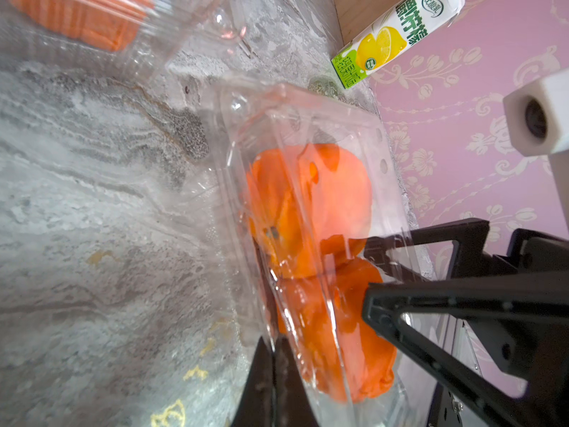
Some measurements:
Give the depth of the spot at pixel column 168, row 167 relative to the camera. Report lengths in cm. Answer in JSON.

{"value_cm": 13.1}

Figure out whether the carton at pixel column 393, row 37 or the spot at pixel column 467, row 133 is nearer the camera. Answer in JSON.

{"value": "carton at pixel column 393, row 37"}

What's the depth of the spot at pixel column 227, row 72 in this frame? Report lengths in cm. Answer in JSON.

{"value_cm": 18.1}

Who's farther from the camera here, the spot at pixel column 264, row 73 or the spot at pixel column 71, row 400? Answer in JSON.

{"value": "spot at pixel column 264, row 73"}

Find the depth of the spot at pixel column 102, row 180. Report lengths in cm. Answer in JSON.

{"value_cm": 10.7}

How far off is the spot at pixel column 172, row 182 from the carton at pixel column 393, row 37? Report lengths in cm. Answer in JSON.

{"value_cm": 30.5}

